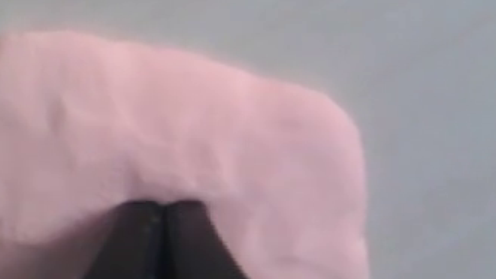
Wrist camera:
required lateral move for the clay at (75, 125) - left
